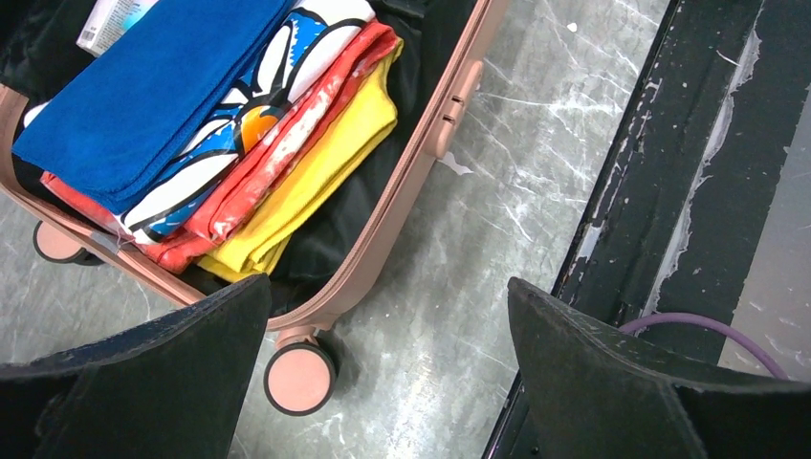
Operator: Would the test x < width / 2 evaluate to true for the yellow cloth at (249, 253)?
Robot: yes
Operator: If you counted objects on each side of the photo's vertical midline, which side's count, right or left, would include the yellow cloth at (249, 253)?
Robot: left
